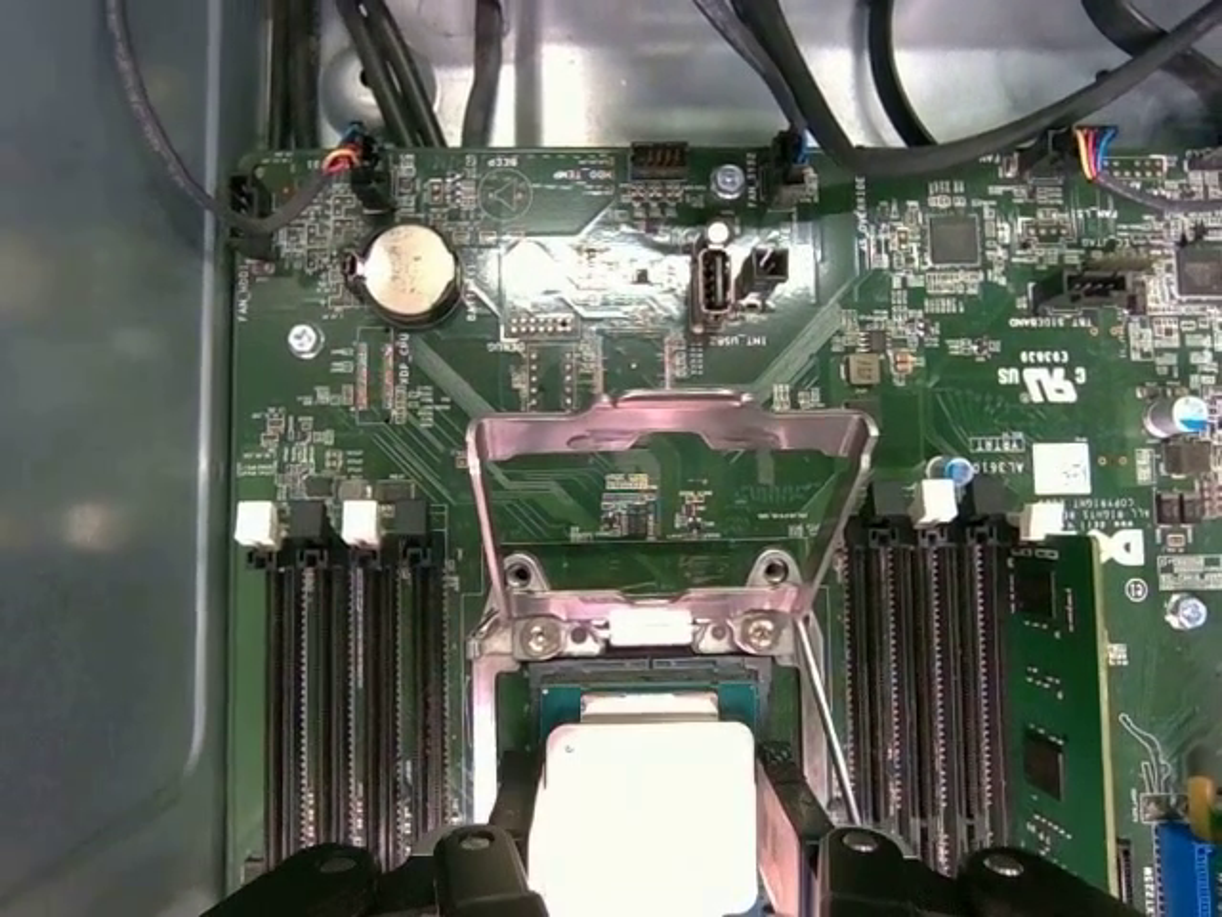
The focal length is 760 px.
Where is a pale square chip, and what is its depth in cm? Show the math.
Location: (1058, 463)
Edges: (1033, 469), (1089, 469)
Size in the image = 1089 − 1033 = 56 px
Physical size ≈ 1.3 cm
Depth = focal length × physical size ÷ size in the image = 760 × 1.3 ÷ 56 = 17.6 cm
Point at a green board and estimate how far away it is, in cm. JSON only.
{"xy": [902, 316], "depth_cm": 17.1}
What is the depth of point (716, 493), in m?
0.167
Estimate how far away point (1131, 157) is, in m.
0.175
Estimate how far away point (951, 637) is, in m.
0.162
